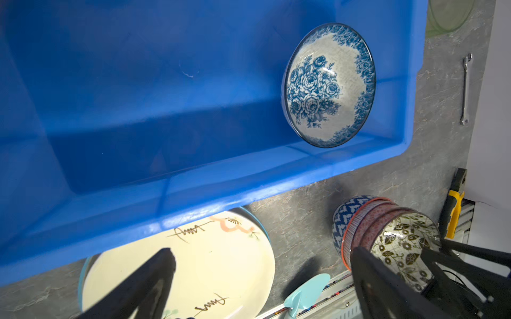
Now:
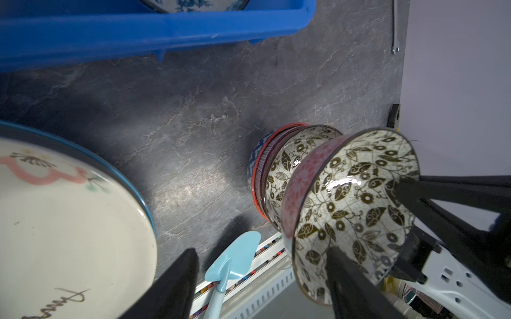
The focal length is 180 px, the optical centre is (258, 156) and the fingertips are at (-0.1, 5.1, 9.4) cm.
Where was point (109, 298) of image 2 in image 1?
[236, 306]
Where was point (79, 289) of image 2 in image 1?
[224, 296]
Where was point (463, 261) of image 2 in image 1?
out of view
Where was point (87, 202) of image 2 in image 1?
[244, 243]
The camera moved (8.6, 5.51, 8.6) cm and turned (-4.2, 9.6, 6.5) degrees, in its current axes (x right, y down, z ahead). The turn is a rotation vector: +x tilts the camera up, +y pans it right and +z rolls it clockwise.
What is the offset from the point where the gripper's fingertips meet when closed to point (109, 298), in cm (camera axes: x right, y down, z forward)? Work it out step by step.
Same point in image 1: (236, 306)
Lens distortion: small
With the camera's turn undone = (236, 306) rotated by (4.2, -9.6, -6.5) degrees = (223, 292)
Shift in x = 223 - 109 = 114 px
Pixels from centre = 223 - 258 = -35 px
Depth = (focal length × move right - pixels from centre × move ahead) / shift = (180 × 8.6 - (-35) × 8.6) / 114 = (1548 - (-301)) / 114 = 1849 / 114 = 16.2 cm
Right of the camera ≈ -13.5 cm
Down from the camera ≈ 12.0 cm
Offset = (right, down, depth) - fingertips = (-13.5, 12.0, 16.2) - (-0.1, 5.1, 9.4) = (-13.4, 6.9, 6.8) cm
Between the fingers? no
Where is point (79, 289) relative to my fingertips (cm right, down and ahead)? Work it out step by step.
Same point in image 1: (224, 296)
Lens distortion: small
With the camera's turn undone = (224, 296) rotated by (4.2, -9.6, -6.5) degrees = (210, 285)
Shift in x = 210 - 79 = 131 px
Pixels from centre = 210 - 258 = -48 px
Depth = (focal length × move right - pixels from centre × move ahead) / shift = (180 × 8.6 - (-48) × 8.6) / 131 = (1548 - (-412.8)) / 131 = 1960.8 / 131 = 15.0 cm
Right of the camera ≈ -14.9 cm
Down from the camera ≈ 10.4 cm
Offset = (right, down, depth) - fingertips = (-14.9, 10.4, 15.0) - (-0.1, 5.1, 9.4) = (-14.8, 5.3, 5.6) cm
Between the fingers? no
